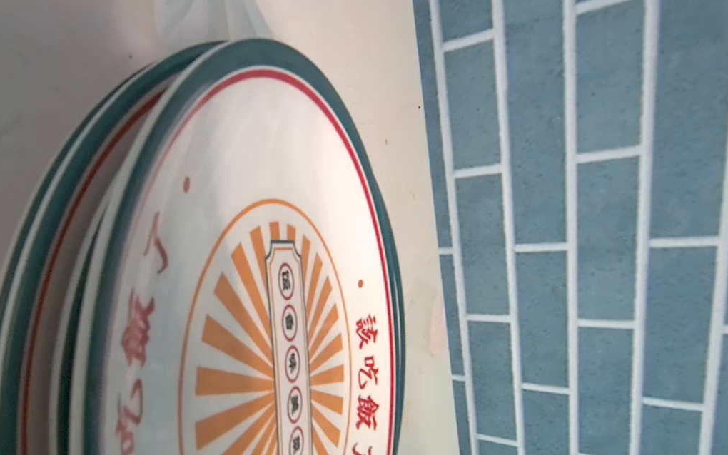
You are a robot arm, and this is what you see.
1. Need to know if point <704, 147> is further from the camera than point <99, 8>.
Yes.
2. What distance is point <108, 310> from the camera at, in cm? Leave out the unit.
7.2
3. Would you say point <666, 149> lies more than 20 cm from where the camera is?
Yes.
